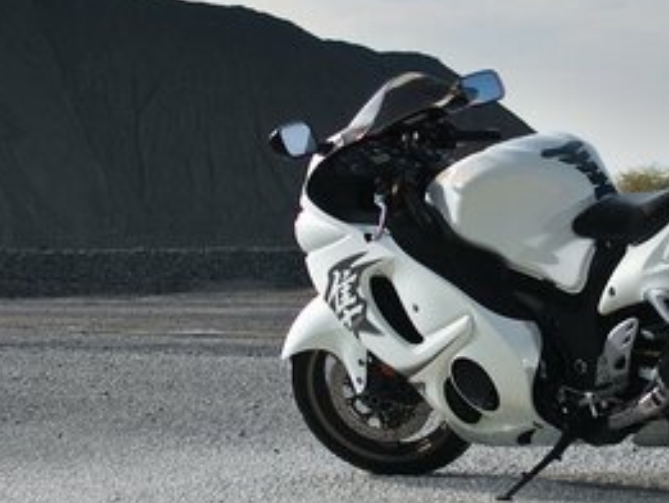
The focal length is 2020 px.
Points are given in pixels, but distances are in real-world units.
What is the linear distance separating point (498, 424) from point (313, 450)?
1.94 m

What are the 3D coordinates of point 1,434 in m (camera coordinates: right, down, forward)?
(-1.74, 0.96, 10.78)

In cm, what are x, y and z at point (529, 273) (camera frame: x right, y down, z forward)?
(74, 8, 764)

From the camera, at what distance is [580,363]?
7.50 m

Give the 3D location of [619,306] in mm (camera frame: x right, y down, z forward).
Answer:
(1038, 202, 7334)

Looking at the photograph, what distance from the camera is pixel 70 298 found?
35795 millimetres

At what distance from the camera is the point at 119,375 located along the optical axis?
14.5 meters

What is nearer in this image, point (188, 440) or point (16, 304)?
point (188, 440)

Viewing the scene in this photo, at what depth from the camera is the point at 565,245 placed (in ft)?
24.7

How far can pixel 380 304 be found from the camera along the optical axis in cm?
811

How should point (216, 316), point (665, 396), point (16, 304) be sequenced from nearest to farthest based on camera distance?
1. point (665, 396)
2. point (216, 316)
3. point (16, 304)

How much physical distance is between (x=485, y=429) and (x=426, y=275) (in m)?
0.65

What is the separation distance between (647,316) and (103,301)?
88.0 feet

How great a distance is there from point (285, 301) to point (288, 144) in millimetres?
23867

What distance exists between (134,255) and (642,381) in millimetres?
39196

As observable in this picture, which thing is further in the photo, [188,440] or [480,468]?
[188,440]

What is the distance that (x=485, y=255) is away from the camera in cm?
778

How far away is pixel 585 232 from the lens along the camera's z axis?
7.51 meters

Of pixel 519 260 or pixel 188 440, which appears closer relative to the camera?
pixel 519 260

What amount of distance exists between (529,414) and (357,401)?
3.44 ft

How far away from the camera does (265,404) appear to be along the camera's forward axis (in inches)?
479

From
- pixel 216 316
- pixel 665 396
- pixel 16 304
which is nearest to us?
pixel 665 396

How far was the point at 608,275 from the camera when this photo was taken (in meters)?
7.44
